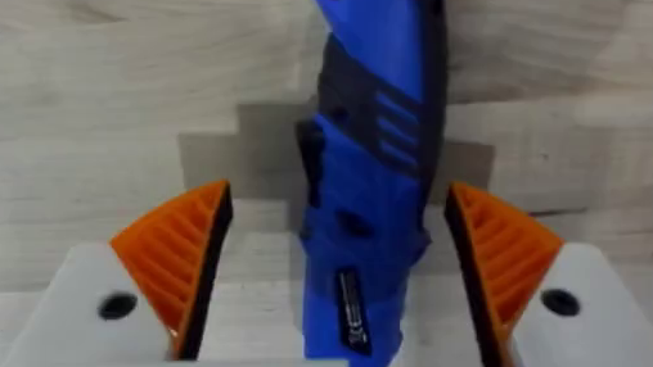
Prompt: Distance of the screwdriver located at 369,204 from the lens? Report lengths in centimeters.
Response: About 18.8 cm from the camera.

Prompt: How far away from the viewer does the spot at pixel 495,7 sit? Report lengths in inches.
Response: It's 7.2 in away.

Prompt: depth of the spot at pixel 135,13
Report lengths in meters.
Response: Looks like 0.190 m.

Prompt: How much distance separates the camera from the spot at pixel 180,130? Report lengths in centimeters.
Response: I'd say 21.4 cm.

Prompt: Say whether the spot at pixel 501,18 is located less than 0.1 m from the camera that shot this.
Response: no

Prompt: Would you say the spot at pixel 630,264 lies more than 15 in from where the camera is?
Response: no

